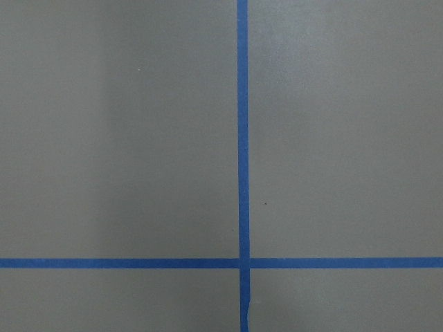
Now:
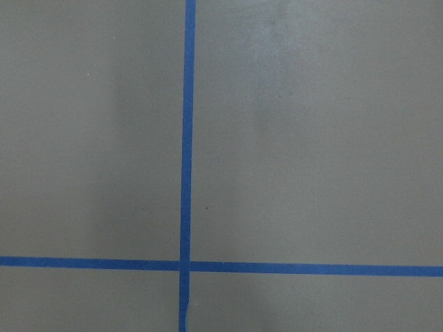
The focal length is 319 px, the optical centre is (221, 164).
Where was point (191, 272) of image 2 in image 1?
[251, 270]
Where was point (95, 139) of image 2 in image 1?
[148, 135]
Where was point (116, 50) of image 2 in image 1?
[167, 43]
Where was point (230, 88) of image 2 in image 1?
[287, 79]
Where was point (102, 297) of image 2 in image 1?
[160, 298]
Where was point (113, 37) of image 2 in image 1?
[164, 30]
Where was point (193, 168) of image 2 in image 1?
[250, 162]
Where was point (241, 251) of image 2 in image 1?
[303, 246]
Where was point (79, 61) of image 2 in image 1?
[129, 55]
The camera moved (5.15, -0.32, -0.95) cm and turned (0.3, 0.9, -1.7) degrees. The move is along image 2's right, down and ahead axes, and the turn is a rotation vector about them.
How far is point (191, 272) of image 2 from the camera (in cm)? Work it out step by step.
In image 1: (251, 270)
Lens distortion: small
Without the rotation = (251, 270) rotated by (-0.3, -0.9, 1.7) degrees = (243, 272)
Shift in x = 243 − 191 = 52 px
Pixels from centre = 243 − 221 = 22 px
Depth = (focal length × move right − pixels from centre × move ahead) ÷ shift = (319 × 5.15 − 22 × (-0.95)) ÷ 52 = (1642.85 − (-20.9)) ÷ 52 = 1663.75 ÷ 52 = 32.0 cm
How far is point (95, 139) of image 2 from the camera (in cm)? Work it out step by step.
In image 1: (148, 135)
Lens distortion: small
Without the rotation = (148, 135) rotated by (-0.3, -0.9, 1.7) degrees = (144, 134)
Shift in x = 144 − 95 = 49 px
Pixels from centre = 144 − 221 = -77 px
Depth = (focal length × move right − pixels from centre × move ahead) ÷ shift = (319 × 5.15 − (-77) × (-0.95)) ÷ 49 = (1642.85 − 73.15) ÷ 49 = 1569.7 ÷ 49 = 32.0 cm
